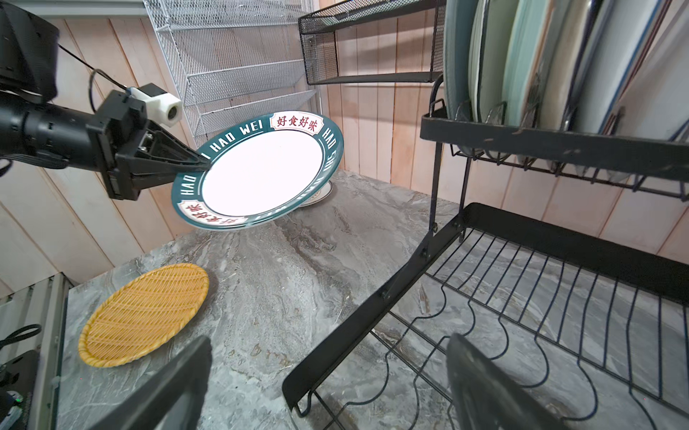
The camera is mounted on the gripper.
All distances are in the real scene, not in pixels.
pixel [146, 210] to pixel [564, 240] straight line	82 cm
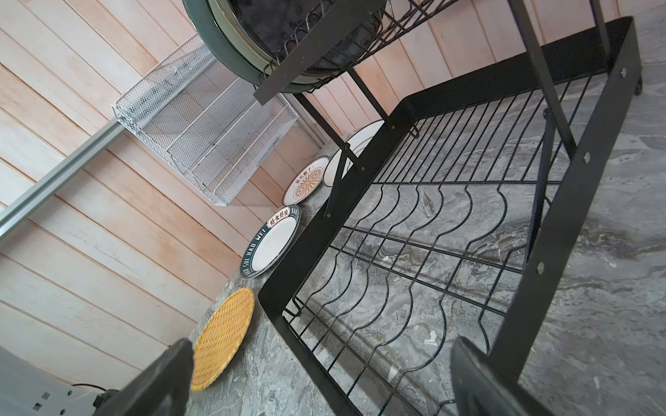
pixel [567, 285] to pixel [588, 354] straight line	5 cm
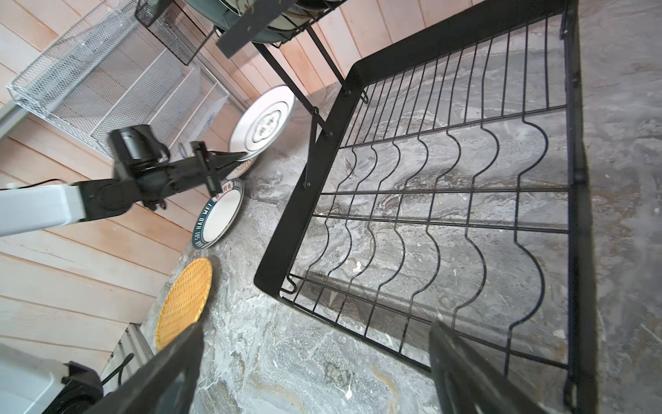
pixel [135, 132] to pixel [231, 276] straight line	30 cm
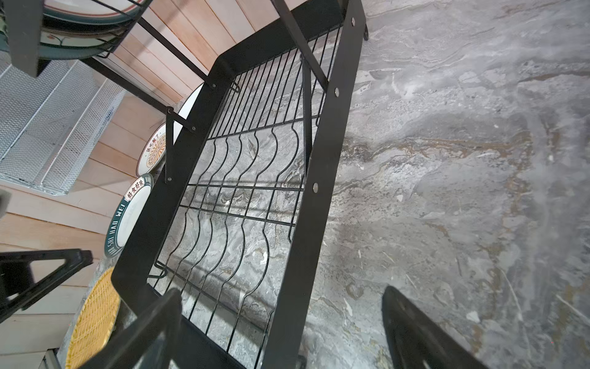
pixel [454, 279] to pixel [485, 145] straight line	10 cm
